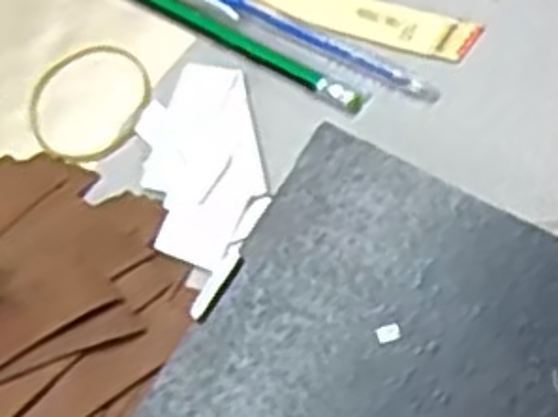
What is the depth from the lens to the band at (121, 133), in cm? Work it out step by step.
Edge pixels: (27, 103), (150, 103)
Actual span across the view ≈ 4.8 cm
Apparent span = 150 - 27 = 123 px
Focal length ≈ 1090 px
Depth = focal length · actual span / apparent span = 1090 · 4.8 / 123 = 42.5 cm
